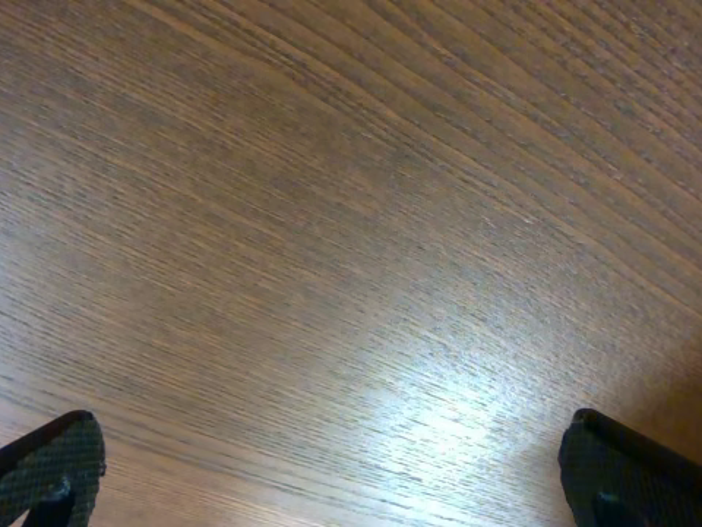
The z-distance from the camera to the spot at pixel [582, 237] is 171 millimeters.
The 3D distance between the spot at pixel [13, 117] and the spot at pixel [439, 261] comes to 143 millimeters.
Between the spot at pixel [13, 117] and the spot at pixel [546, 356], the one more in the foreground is the spot at pixel [13, 117].
